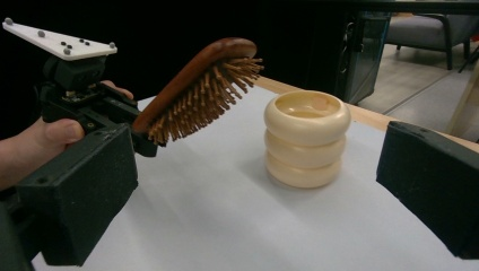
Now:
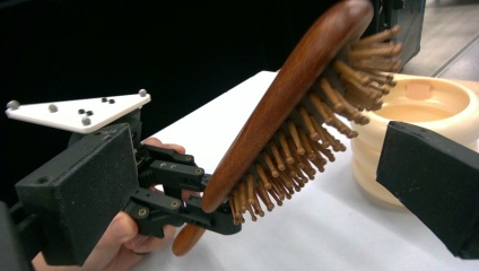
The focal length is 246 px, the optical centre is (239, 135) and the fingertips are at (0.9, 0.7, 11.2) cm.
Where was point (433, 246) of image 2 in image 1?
[305, 216]
